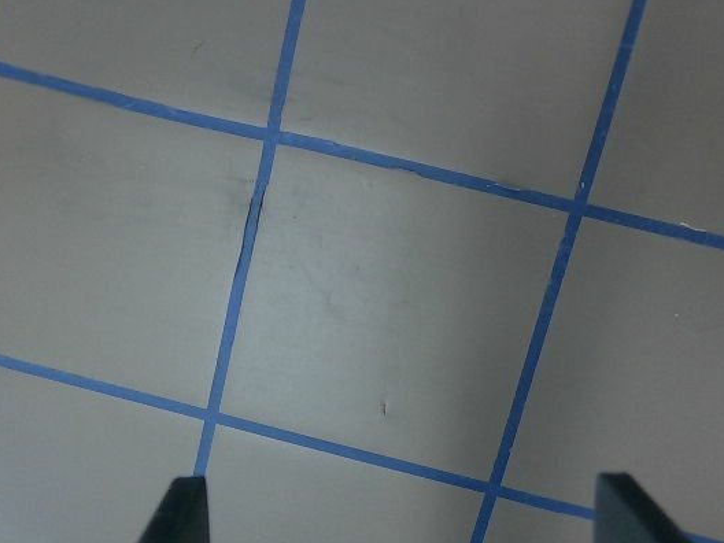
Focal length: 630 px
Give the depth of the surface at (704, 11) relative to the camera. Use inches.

18 in

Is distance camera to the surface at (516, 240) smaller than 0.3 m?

no

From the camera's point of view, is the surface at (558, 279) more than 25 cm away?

yes

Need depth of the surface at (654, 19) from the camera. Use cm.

46 cm

